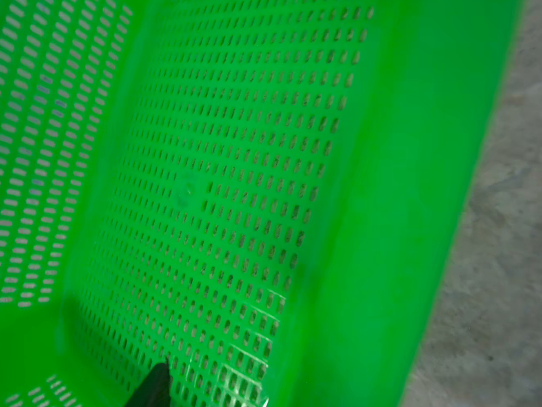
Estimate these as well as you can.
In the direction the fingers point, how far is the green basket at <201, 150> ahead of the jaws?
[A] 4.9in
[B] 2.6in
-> [A] 4.9in
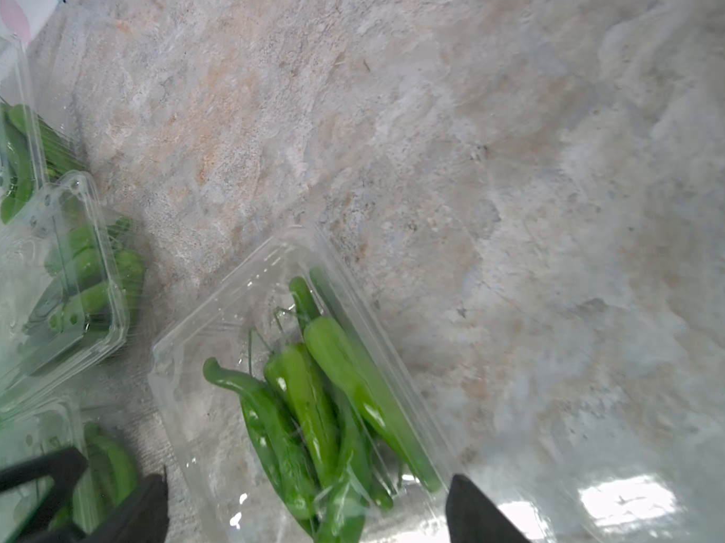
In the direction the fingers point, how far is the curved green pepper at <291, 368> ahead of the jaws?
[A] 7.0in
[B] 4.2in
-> [B] 4.2in
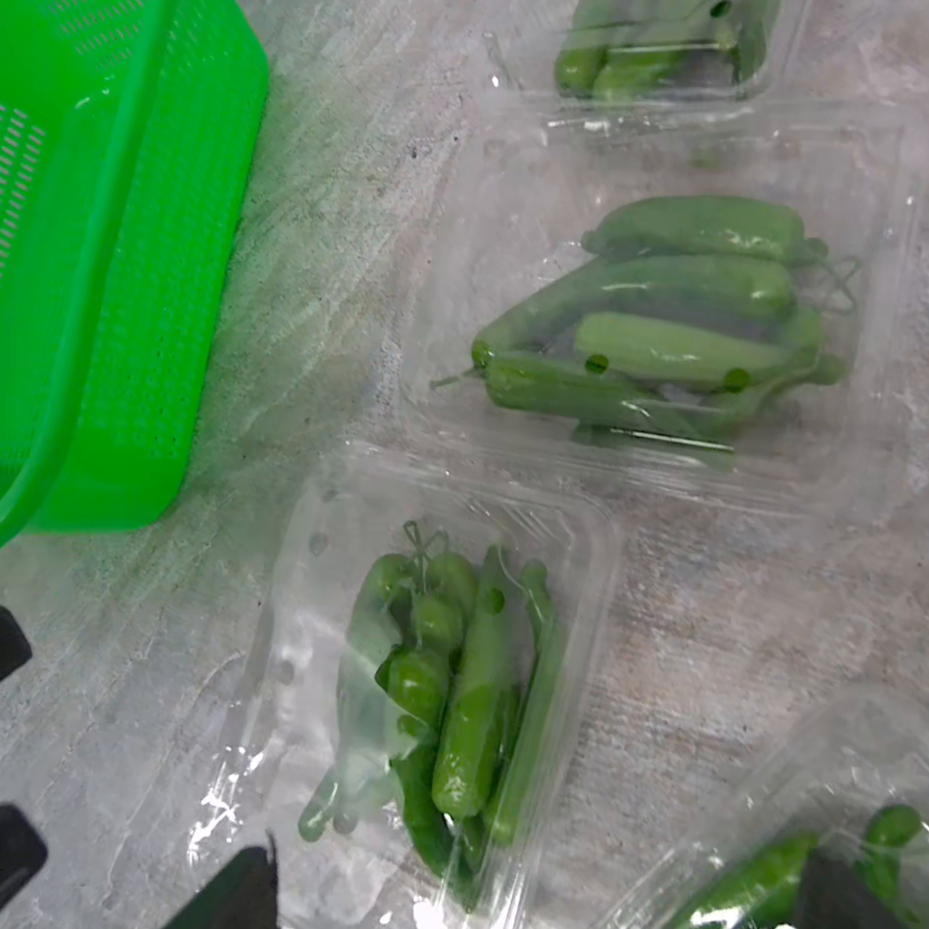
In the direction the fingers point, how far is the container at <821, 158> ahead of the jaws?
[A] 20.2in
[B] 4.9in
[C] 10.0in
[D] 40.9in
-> [C] 10.0in
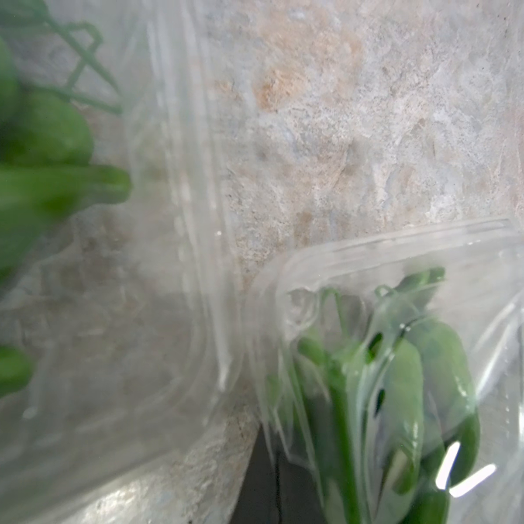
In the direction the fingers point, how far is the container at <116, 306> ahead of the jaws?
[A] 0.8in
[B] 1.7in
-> [A] 0.8in
